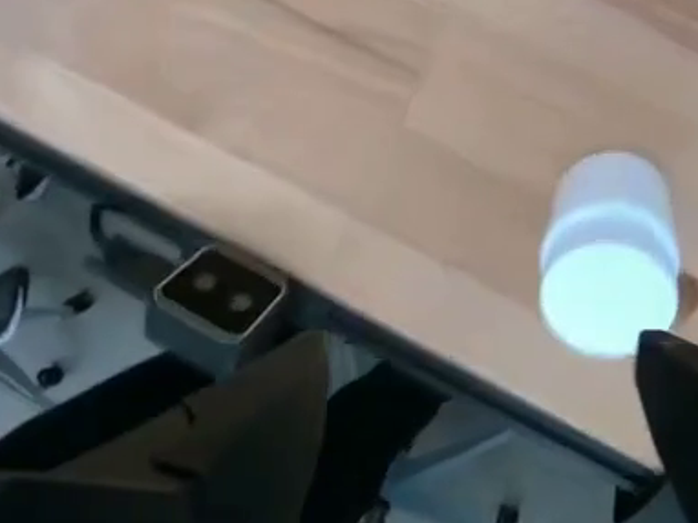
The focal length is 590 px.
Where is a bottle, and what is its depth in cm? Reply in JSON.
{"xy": [609, 256], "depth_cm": 15.0}
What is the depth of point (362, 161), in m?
0.239
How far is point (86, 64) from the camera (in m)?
0.260
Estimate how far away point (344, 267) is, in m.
0.268
